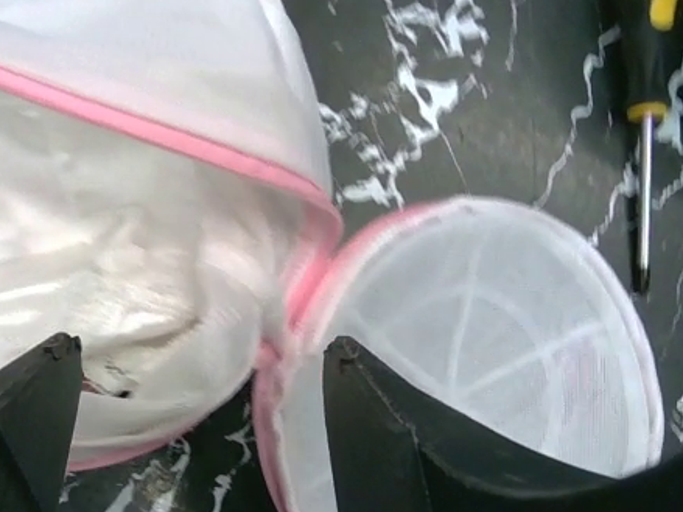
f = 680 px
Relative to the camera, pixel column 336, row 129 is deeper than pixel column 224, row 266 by 99 mm.
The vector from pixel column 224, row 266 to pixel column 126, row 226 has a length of 46 mm.
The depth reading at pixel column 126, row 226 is 220 mm.
